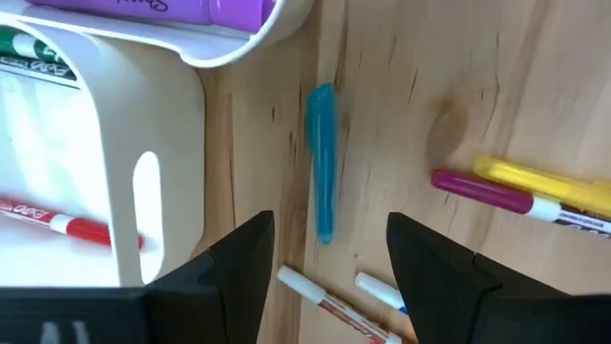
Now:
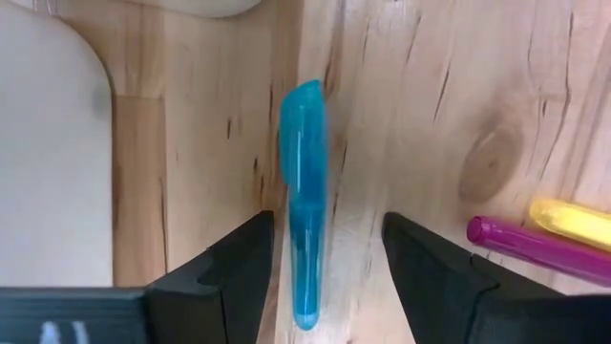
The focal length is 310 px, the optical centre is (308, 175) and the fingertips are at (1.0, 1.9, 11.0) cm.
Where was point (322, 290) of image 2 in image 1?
[335, 219]
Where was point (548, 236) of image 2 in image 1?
[489, 183]
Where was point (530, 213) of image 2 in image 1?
[476, 166]
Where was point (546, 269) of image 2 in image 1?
[488, 205]
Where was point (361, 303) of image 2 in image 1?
[363, 225]
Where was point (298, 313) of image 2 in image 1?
[320, 233]
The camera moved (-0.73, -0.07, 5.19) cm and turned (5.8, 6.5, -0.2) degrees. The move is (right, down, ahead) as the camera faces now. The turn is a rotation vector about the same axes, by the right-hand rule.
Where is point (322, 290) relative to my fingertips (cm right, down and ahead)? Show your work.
Same point in image 1: (335, 219)
Lens distortion: small
Without the rotation = (335, 219) rotated by (-5.8, -6.5, 0.2) degrees = (300, 251)
Shift in y = 251 - 290 = -39 px
Pixels from centre = 251 - 175 = 76 px
Depth = (focal length · move down - pixels from centre · move ahead) / shift = (310 · (-0.07) - 76 · 5.19) / (-39) = (-21.7 - 394.44) / (-39) = -416.14 / (-39) = 10.7 cm
Right of the camera = (x - centre x) · depth / focal length = (322 - 308) · 10.7 / 310 = 0.5 cm
Down from the camera = (y - centre y) · depth / focal length = (290 - 175) · 10.7 / 310 = 4.0 cm
From the fingertips = (right, down, depth) - fingertips = (0.5, 4.0, 10.7) - (1.0, 1.9, 11.0) = (-0.5, 2.1, -0.3) cm
Would the fingertips close on that exact spot? no
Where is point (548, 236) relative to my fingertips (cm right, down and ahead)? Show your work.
Same point in image 1: (489, 183)
Lens distortion: small
Without the rotation = (489, 183) rotated by (-5.8, -6.5, 0.2) degrees = (446, 214)
Shift in x = 446 - 548 = -102 px
Pixels from centre = 446 - 308 = 138 px
Depth = (focal length · move right - pixels from centre · move ahead) / shift = (310 · (-0.73) - 138 · 5.19) / (-102) = (-226.3 - 716.22) / (-102) = -942.52 / (-102) = 9.2 cm
Right of the camera = (x - centre x) · depth / focal length = (548 - 308) · 9.2 / 310 = 7.1 cm
Down from the camera = (y - centre y) · depth / focal length = (236 - 175) · 9.2 / 310 = 1.8 cm
From the fingertips = (right, down, depth) - fingertips = (7.1, 1.8, 9.2) - (1.0, 1.9, 11.0) = (6.1, -0.1, -1.8) cm
Would the fingertips close on that exact spot? no
